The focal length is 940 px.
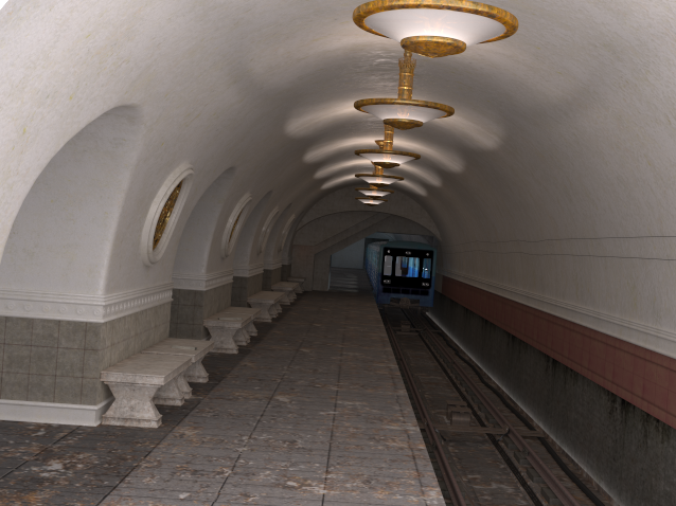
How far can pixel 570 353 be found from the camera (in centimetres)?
1368

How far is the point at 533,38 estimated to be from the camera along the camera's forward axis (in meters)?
8.32

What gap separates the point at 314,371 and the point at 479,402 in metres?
5.47

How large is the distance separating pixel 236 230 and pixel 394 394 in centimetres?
605

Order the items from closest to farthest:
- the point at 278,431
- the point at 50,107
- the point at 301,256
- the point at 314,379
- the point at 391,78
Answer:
the point at 50,107 < the point at 278,431 < the point at 391,78 < the point at 314,379 < the point at 301,256

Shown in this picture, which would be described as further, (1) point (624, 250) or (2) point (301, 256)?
(2) point (301, 256)

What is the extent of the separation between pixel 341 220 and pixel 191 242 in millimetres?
19604

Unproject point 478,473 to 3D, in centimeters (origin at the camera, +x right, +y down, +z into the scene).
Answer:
(193, 303, 1284)

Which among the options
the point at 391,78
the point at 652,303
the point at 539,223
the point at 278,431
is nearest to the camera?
the point at 278,431

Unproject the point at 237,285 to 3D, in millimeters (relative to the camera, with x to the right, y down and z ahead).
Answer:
(-2214, 716, 20933)

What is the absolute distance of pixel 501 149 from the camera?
14.2 metres

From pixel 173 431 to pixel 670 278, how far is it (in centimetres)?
511

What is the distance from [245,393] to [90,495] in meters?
4.74

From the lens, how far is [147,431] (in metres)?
8.84

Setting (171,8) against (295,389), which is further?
(295,389)

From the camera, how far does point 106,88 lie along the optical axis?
21.6ft

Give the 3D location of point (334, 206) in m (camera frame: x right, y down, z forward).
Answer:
(-0.13, -1.64, 33.43)

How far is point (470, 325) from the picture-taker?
26.0 m

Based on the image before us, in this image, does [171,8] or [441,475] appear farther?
[441,475]

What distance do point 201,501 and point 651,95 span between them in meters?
4.76

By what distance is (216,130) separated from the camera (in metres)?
10.6

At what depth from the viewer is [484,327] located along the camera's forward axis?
23.3 meters

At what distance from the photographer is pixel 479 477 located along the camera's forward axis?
41.4 ft
